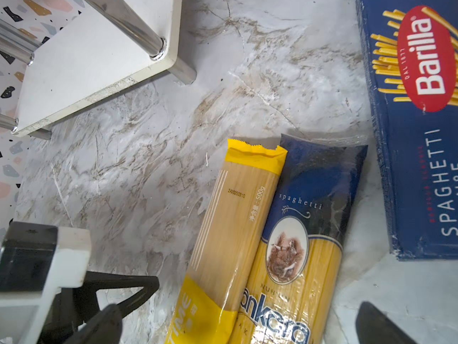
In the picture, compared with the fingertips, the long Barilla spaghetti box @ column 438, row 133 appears higher.
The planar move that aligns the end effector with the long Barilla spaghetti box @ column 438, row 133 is 14.0 cm to the right and 3.9 cm up.
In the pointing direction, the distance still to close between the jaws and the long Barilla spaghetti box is 9.8 cm.
